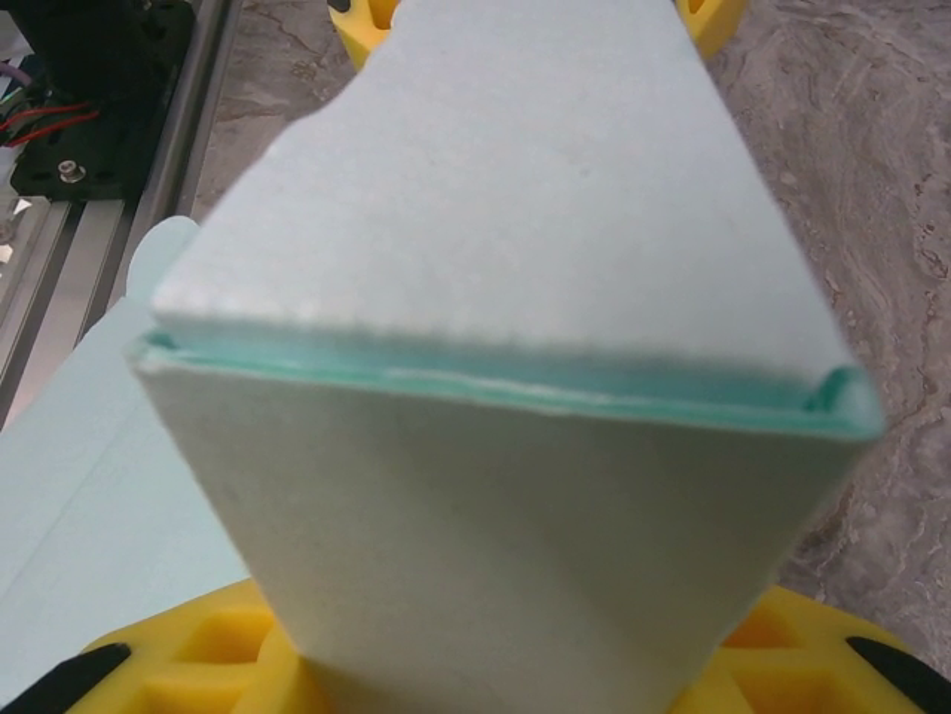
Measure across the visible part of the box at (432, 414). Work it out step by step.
Real size ≈ 4.9 cm
Edge pixels: (229, 534), (779, 211)
Size in the image = √((779 − 229)² + (534 − 211)²) = 638 px
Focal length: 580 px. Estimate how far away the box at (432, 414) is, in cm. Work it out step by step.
Depth = focal length × real size / size in the image = 580 × 4.9 / 638 = 4.5 cm
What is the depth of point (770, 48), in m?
0.440
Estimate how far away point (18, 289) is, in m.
0.300
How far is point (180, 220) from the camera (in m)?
0.317
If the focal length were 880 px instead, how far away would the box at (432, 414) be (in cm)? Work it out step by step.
Depth = focal length × real size / size in the image = 880 × 4.9 / 638 = 6.8 cm
